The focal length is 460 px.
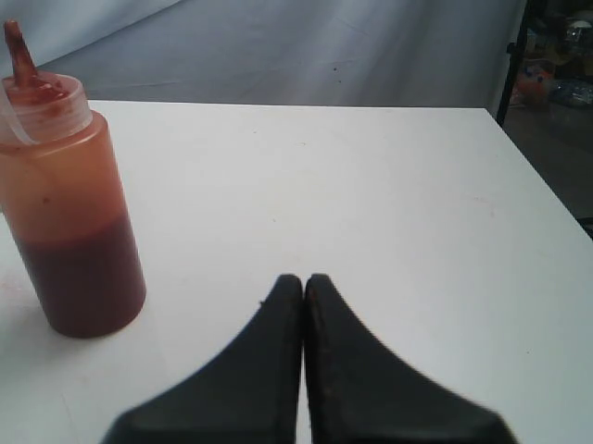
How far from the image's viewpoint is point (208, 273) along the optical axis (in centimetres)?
41.2

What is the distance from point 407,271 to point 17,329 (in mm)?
325

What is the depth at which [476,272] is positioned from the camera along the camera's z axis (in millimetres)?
425

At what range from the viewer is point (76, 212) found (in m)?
0.28

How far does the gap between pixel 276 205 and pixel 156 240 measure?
0.13 metres

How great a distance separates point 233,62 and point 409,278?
3.251ft

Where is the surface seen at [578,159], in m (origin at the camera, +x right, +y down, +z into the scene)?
(1.685, -0.263, 2.759)

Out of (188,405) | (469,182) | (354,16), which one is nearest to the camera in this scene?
(188,405)

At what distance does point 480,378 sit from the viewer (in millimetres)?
333

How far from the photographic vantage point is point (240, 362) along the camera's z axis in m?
0.07

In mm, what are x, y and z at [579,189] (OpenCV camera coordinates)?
(1520, -76, 2481)

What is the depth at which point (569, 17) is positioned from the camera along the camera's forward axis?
479.9 centimetres

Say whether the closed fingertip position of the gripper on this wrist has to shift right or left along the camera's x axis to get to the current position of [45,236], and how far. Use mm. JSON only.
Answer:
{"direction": "left", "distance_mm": 155}

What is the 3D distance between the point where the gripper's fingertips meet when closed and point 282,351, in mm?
43

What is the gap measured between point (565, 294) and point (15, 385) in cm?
44.1

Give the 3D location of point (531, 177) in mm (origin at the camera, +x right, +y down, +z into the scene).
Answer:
(290, -33, 571)

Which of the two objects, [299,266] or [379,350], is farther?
[299,266]

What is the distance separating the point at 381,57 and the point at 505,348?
43.13 inches

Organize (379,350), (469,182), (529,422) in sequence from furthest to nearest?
1. (469,182)
2. (529,422)
3. (379,350)

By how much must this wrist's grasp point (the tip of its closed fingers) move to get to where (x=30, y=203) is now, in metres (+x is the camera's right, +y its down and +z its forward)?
(-0.154, -0.034, 0.143)

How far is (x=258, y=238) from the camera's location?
0.45 meters

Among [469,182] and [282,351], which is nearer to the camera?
[282,351]

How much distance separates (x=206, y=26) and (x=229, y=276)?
95.6 centimetres

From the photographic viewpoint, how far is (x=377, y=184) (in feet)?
1.78

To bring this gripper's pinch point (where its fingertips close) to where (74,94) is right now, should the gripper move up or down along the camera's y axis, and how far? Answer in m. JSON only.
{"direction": "up", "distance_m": 0.094}

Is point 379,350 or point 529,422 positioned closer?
point 379,350

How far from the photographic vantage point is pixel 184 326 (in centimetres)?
36.3
